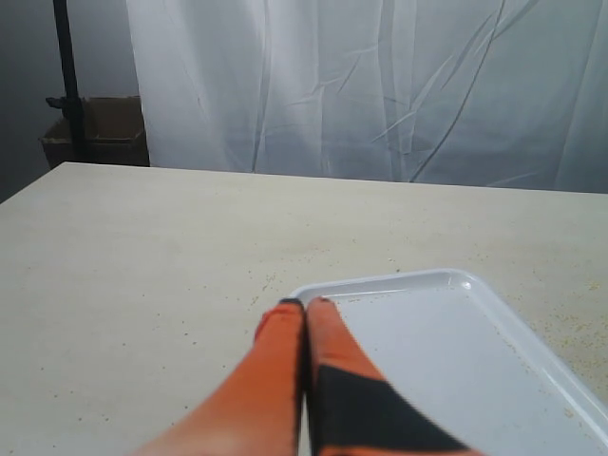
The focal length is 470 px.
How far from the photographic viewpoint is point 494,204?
0.66 metres

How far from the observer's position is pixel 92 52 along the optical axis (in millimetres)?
1040

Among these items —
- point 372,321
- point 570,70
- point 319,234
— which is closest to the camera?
point 372,321

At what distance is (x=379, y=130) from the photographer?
2.647 feet

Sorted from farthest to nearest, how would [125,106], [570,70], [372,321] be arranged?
[125,106]
[570,70]
[372,321]

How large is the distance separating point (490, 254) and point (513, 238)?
54mm

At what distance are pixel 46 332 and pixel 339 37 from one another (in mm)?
583

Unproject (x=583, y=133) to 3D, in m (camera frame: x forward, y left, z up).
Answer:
(0.764, -0.455, 0.119)

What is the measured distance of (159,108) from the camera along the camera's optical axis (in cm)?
82.9

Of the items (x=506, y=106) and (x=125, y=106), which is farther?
(x=125, y=106)

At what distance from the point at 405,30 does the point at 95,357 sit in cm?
62.2

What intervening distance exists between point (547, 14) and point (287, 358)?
2.557 ft

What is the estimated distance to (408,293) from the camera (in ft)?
1.53

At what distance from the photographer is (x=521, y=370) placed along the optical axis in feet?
1.24

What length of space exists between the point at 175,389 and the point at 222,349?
0.166 feet

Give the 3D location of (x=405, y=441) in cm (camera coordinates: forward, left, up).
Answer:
(6.3, -1.4, -3.1)

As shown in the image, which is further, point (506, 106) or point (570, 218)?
point (506, 106)

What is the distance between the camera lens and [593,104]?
0.74 metres

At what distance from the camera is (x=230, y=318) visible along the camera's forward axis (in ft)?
1.42

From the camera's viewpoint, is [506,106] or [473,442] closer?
[473,442]

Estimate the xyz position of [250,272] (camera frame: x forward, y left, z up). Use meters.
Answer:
(0.500, 0.056, -0.070)

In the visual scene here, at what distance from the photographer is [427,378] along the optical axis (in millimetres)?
369

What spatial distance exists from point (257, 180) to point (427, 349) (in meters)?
0.40
